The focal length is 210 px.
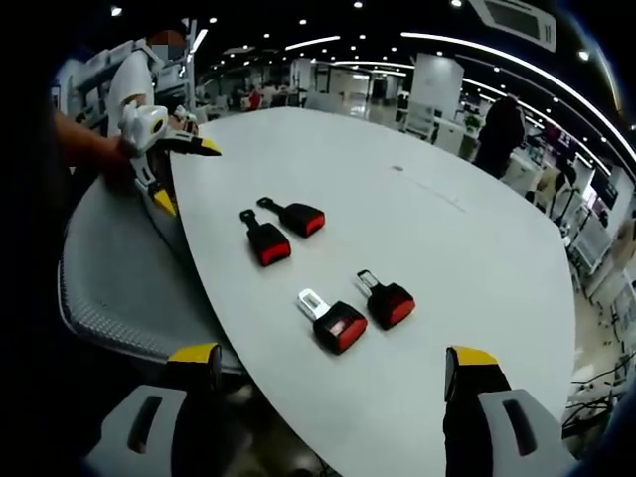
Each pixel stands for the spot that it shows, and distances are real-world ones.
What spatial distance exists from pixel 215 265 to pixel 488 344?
1.463 ft

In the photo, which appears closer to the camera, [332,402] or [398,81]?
[332,402]

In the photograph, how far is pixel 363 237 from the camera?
1.215ft

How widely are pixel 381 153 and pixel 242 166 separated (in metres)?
0.502

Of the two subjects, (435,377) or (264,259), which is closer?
(435,377)

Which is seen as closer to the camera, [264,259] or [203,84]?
[264,259]

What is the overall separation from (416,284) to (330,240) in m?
0.160

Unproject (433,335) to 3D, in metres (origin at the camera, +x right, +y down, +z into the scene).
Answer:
(0.148, 0.120, 0.241)

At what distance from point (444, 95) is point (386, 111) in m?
1.450

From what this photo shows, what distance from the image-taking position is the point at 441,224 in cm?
42.4

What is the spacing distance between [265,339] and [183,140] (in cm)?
34.5

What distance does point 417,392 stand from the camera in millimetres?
186

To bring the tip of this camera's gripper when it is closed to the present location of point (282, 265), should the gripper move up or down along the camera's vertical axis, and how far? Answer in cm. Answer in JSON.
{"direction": "up", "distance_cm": 3.3}

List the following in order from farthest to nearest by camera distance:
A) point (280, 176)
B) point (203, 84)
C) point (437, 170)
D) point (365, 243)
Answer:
1. point (203, 84)
2. point (437, 170)
3. point (280, 176)
4. point (365, 243)

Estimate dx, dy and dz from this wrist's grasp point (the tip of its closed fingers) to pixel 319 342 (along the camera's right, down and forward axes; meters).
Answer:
(-0.010, 0.052, 0.107)

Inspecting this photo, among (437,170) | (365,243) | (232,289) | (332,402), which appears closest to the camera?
(332,402)

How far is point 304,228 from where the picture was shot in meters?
0.345

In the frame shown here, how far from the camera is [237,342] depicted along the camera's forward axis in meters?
0.220

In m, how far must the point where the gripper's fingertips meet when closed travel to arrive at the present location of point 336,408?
0.121

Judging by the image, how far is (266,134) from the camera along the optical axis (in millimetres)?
858

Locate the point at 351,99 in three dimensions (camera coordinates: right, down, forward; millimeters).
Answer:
(637, -3471, 4092)

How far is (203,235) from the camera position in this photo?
35.0cm

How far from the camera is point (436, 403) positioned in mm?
172

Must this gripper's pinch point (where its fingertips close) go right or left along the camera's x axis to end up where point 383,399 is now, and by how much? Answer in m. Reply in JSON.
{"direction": "right", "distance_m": 0.061}

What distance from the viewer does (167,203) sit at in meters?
0.246

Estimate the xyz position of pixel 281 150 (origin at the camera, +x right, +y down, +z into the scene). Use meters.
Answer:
(-0.152, -0.342, 0.687)

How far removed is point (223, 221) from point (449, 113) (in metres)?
4.635
